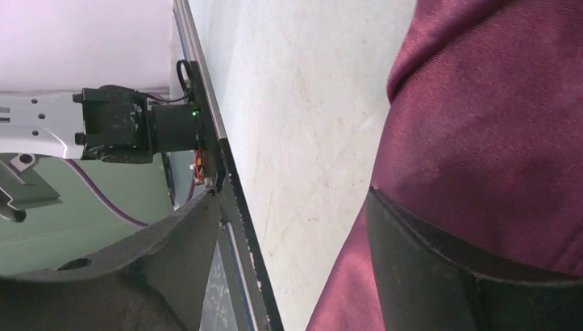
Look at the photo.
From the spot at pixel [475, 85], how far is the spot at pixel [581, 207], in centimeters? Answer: About 4.0 centimeters apart.
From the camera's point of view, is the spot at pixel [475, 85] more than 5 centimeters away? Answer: Yes.
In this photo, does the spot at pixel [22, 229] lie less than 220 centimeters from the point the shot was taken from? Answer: Yes.
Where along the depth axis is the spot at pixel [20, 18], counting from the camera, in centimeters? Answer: 56.8 centimeters, roughly.
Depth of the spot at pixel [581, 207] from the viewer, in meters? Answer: I'd say 0.081 meters.
